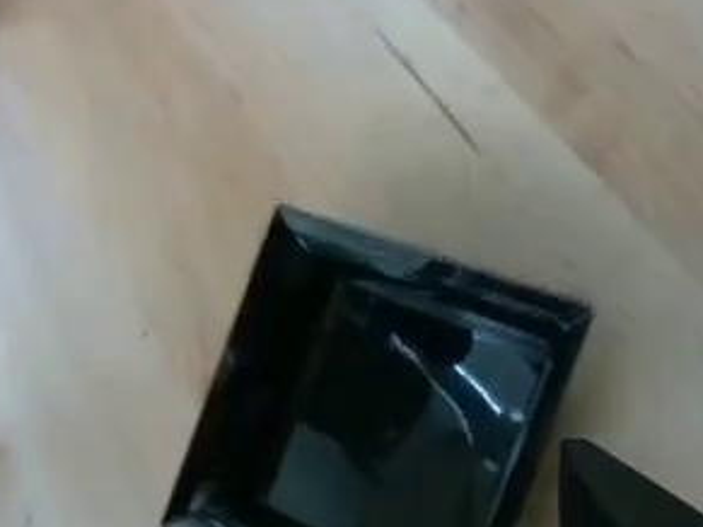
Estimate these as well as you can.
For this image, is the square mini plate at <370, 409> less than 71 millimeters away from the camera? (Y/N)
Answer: N
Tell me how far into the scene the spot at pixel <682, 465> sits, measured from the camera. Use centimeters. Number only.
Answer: 11.7
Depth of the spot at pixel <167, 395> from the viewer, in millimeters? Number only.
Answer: 175
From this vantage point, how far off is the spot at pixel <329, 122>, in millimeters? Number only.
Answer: 171
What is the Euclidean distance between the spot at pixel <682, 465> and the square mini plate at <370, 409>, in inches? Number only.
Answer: 2.2
